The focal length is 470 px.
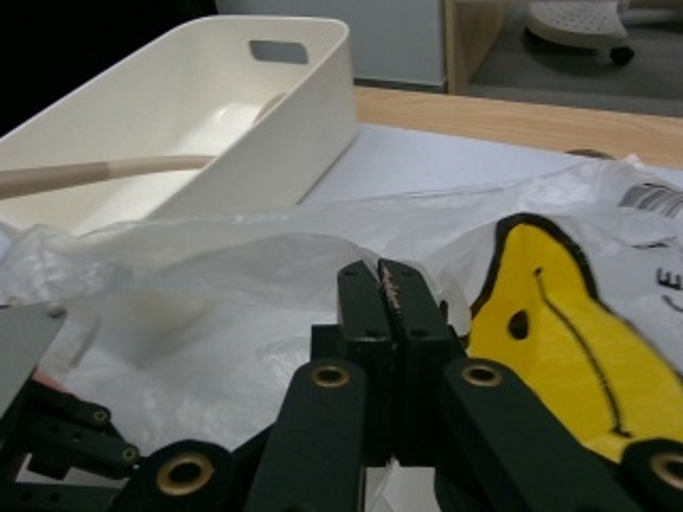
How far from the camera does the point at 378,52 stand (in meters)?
1.533

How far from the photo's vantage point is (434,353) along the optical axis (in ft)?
0.244

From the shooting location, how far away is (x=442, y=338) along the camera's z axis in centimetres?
7.5

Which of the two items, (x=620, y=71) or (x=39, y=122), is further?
(x=620, y=71)

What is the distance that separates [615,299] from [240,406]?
0.211 m

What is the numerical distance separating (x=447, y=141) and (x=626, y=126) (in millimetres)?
153

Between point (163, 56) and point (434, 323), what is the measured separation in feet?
1.476

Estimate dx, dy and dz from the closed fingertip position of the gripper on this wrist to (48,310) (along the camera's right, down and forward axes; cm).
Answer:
(-11.3, 1.3, 5.3)

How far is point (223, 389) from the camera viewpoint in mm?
269

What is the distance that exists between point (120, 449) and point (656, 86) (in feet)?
5.571

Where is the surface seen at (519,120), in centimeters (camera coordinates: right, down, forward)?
(16.3, -12.4, 42.7)

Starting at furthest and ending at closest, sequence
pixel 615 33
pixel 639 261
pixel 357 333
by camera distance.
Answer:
1. pixel 615 33
2. pixel 639 261
3. pixel 357 333

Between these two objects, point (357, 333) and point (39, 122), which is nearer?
point (357, 333)

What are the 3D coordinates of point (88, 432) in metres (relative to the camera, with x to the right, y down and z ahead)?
(-0.114, 0.079, 0.205)

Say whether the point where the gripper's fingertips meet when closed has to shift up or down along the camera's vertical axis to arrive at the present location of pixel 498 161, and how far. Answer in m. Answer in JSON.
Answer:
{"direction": "up", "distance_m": 0.081}

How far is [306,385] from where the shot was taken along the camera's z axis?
0.213 ft

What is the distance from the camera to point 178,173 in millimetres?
435

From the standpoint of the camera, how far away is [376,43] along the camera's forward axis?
4.976 feet

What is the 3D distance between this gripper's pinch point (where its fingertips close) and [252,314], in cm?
20.2

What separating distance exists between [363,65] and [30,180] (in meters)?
1.467

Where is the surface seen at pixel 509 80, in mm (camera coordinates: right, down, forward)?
(569, -599, 1583)

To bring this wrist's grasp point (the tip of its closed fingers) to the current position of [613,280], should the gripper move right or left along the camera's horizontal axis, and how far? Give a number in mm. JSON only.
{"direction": "right", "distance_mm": 139}

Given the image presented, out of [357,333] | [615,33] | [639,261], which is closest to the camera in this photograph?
[357,333]

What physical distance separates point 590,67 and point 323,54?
148.0cm

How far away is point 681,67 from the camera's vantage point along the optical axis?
1438 millimetres

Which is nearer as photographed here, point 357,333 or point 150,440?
point 357,333

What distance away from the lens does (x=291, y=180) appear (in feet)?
1.132
